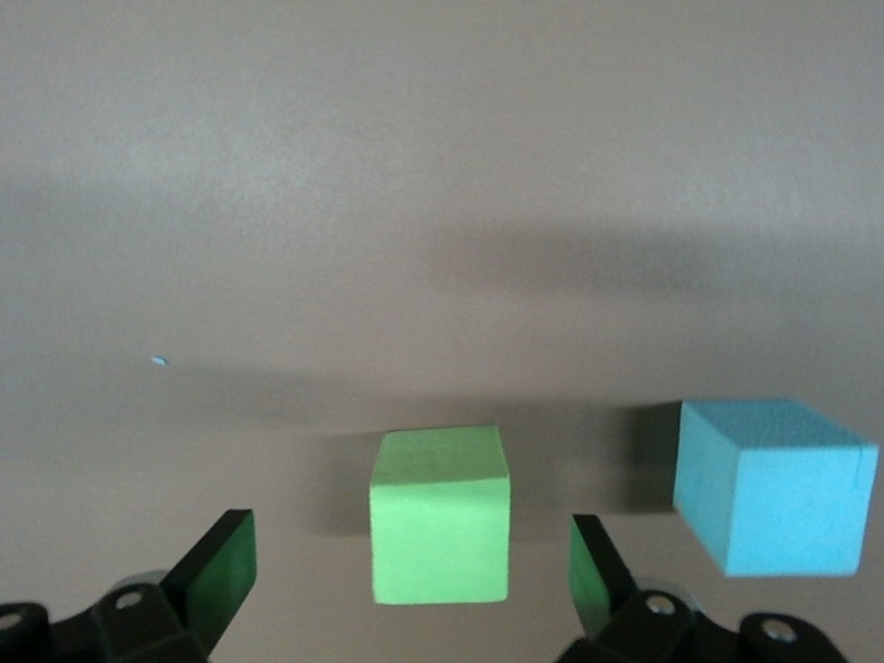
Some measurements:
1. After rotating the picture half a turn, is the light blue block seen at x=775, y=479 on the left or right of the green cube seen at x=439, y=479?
left
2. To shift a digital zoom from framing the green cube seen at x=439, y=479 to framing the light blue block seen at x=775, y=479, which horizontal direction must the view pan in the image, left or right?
right
